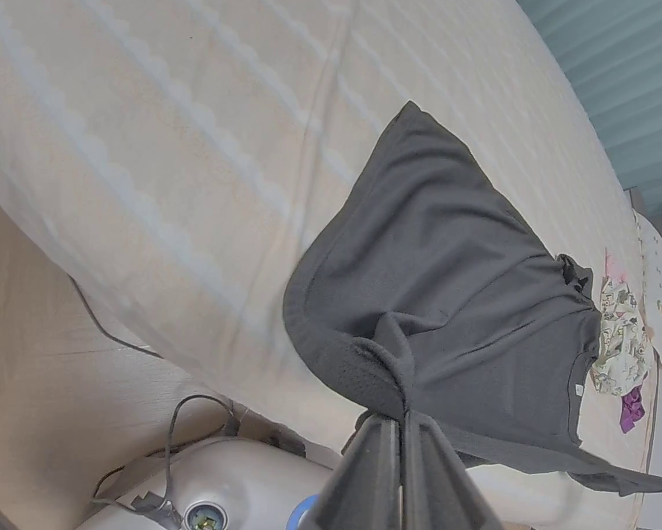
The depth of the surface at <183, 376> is 21 in.
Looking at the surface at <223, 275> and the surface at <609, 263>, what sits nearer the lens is the surface at <223, 275>.
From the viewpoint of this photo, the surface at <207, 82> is 9 in away.
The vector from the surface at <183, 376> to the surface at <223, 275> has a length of 17 in.
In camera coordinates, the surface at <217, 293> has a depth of 8 in.
